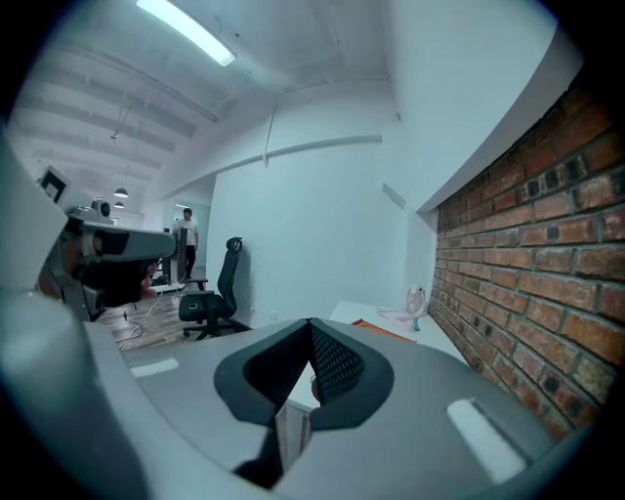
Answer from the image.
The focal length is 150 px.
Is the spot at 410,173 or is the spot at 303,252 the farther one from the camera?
the spot at 303,252
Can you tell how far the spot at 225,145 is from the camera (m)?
1.8 m
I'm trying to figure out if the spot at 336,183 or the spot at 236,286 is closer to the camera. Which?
the spot at 336,183
